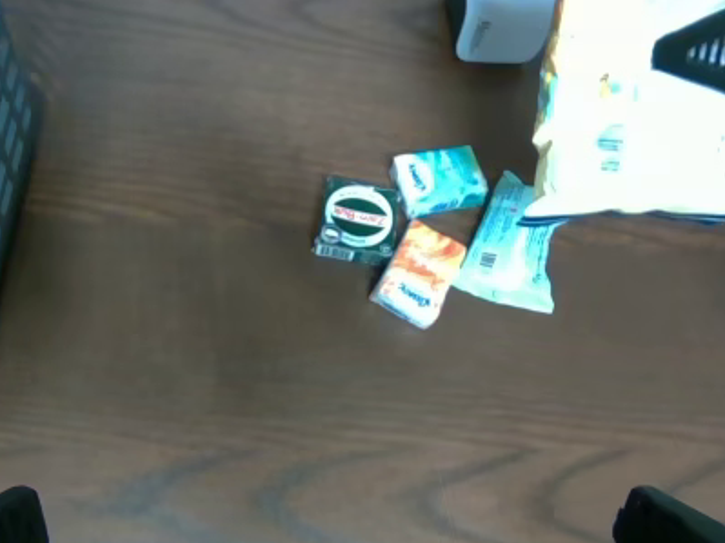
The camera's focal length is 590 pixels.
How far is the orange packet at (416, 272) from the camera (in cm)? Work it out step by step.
Real span ≈ 5.0 cm
Endpoints: (392, 259), (448, 290)
Apparent span = √((448 − 392)² + (290 − 259)²) = 64 px
Depth = focal length × real span / apparent span = 590 × 5.0 / 64 = 46.1 cm
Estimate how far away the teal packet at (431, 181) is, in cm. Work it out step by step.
Real span ≈ 7.3 cm
Endpoints: (399, 188), (481, 173)
Apparent span = √((481 − 399)² + (188 − 173)²) = 83 px
Depth = focal length × real span / apparent span = 590 × 7.3 / 83 = 51.9 cm
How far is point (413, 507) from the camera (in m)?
0.431
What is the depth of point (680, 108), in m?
0.307
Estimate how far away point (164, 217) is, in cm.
48.2
